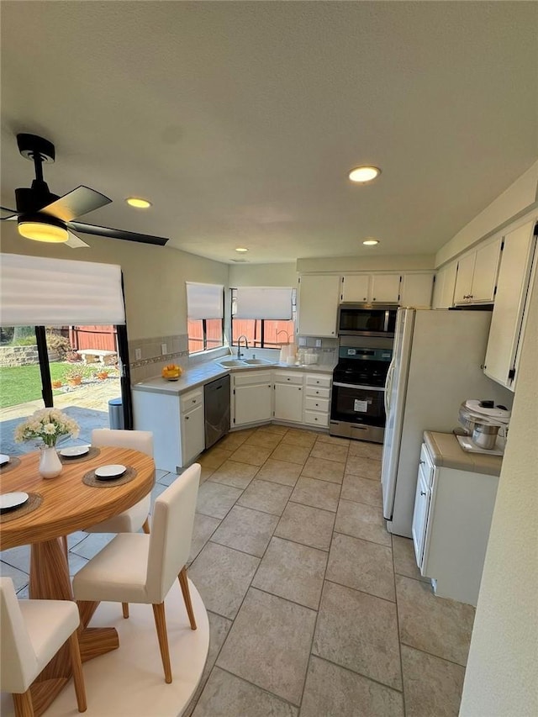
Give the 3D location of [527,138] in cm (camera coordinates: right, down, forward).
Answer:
(108, -92, 121)

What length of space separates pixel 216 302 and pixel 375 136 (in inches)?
149

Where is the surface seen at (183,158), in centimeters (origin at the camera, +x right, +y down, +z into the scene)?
(-42, -99, 143)

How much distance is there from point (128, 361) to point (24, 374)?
0.92 metres

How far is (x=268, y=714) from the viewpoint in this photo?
1.25 metres

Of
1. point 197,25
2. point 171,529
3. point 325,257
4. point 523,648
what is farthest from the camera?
point 325,257

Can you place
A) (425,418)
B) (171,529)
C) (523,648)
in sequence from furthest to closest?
(425,418)
(171,529)
(523,648)

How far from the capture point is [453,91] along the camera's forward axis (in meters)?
0.96

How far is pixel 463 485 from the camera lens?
1.73 m

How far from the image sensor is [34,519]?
1.23 metres

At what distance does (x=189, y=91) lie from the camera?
99 cm

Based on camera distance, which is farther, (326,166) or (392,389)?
(392,389)

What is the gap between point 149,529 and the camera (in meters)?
2.08

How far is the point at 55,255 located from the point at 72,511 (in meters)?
2.07

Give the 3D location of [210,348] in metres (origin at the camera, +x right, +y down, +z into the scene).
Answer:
(-0.96, -0.17, 4.77)

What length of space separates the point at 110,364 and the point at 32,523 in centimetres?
206

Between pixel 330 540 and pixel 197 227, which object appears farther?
pixel 197 227

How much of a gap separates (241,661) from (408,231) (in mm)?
3256

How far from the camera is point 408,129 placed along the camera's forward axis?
3.84 ft

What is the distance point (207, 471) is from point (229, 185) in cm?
269

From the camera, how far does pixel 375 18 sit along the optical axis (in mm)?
737

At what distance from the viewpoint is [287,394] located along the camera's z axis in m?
4.18
